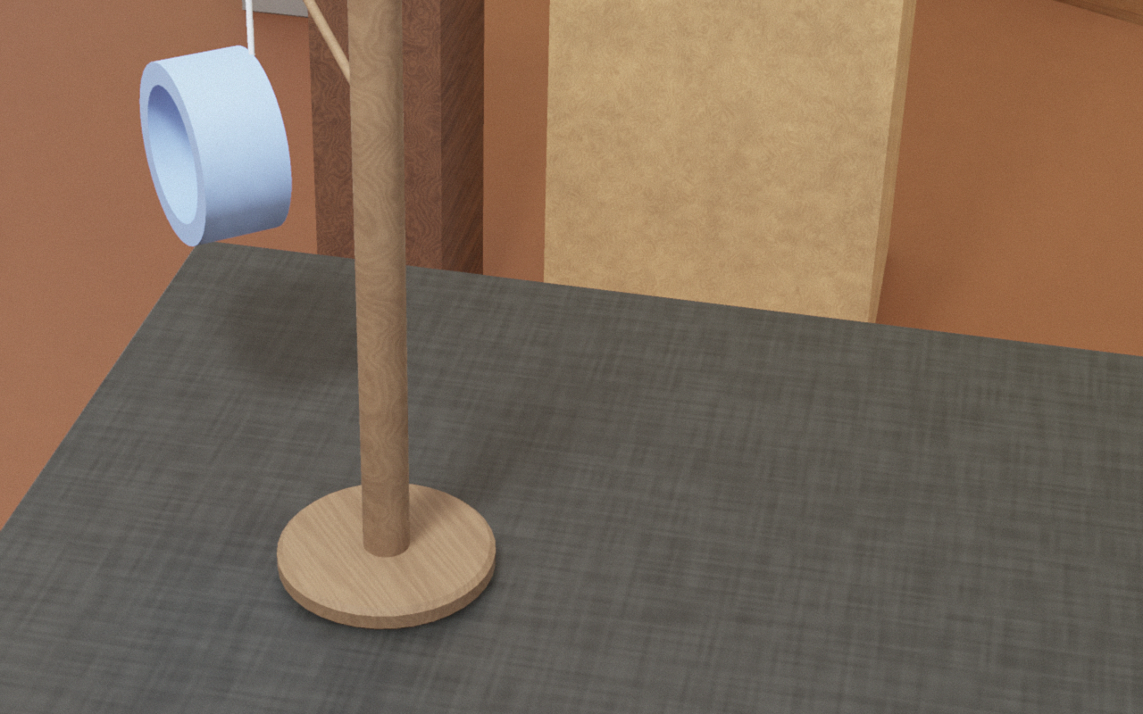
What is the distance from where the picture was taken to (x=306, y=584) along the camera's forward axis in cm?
119.4

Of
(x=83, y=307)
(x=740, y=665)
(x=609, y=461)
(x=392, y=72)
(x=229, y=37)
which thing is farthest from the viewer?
(x=229, y=37)

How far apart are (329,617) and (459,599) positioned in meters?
0.067

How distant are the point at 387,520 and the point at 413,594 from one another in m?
0.042

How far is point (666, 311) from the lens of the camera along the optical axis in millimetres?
1458

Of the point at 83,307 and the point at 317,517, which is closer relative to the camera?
the point at 317,517

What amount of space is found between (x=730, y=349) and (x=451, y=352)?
0.561 ft

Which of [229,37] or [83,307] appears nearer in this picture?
[83,307]

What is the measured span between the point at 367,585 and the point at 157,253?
1.710 metres

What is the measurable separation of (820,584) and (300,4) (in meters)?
2.345

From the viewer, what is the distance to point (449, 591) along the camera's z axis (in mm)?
1192

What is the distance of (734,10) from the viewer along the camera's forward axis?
2.253 m

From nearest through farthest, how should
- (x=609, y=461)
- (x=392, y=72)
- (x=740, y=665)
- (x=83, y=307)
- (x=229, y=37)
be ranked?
(x=392, y=72), (x=740, y=665), (x=609, y=461), (x=83, y=307), (x=229, y=37)

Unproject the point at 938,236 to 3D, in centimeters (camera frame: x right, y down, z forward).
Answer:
(46.3, -15.2, 292.1)

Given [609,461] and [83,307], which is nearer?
[609,461]

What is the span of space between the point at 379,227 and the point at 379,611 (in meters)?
0.205

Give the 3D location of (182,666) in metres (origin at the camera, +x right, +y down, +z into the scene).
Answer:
(-0.195, 0.155, 1.158)

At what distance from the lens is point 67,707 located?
3.708 ft

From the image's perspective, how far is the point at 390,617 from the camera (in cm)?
117.9

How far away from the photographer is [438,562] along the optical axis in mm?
1212

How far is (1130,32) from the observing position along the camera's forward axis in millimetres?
3463

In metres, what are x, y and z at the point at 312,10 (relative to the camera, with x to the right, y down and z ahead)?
(-0.127, -0.169, 1.129)

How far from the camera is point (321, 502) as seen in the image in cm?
125.4
